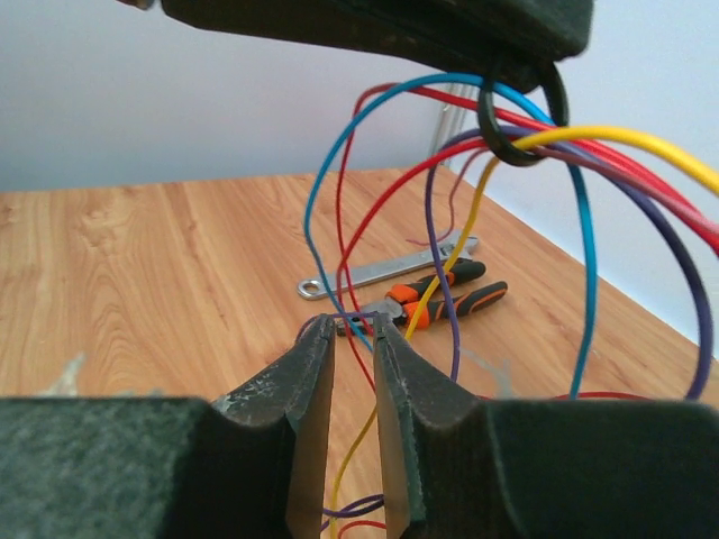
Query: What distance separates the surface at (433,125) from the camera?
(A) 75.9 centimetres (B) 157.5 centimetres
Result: A
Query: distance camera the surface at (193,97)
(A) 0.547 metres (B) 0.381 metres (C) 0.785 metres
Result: A
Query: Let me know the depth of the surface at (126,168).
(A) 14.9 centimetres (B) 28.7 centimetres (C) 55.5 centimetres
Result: C
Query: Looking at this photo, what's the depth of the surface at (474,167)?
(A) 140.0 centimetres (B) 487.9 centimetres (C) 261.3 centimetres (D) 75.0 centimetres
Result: D
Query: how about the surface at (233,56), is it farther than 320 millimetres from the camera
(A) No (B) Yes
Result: B
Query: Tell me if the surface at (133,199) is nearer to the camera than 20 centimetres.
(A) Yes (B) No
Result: B
